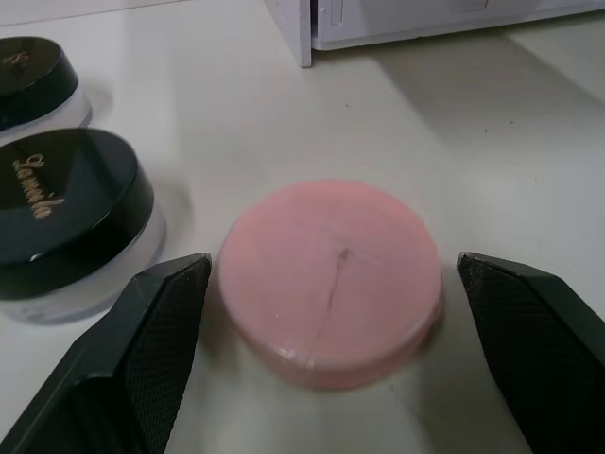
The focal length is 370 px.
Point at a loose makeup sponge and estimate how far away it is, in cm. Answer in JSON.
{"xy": [331, 279], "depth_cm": 8.8}
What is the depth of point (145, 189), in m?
0.10
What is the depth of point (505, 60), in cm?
18.0
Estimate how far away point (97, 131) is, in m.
0.11
